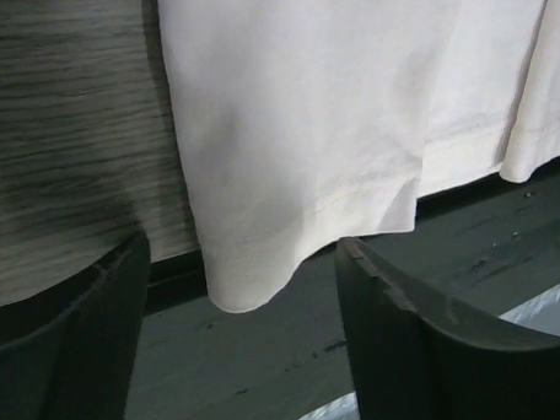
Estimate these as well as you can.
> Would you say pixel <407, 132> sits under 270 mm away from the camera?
Yes
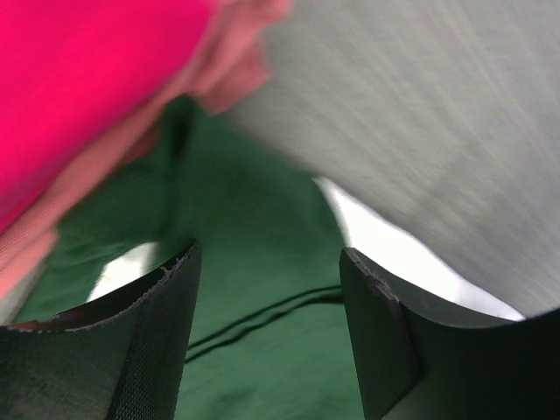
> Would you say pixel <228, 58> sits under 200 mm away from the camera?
Yes
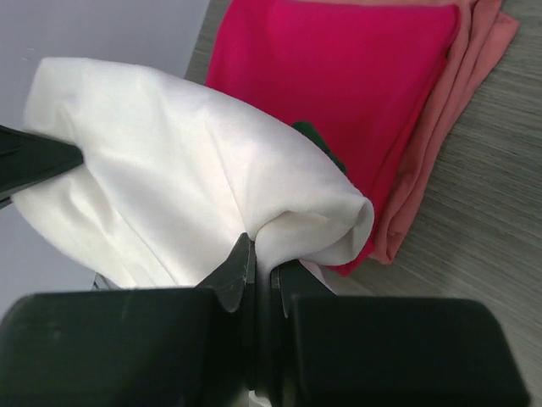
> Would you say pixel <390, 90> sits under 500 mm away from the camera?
Yes
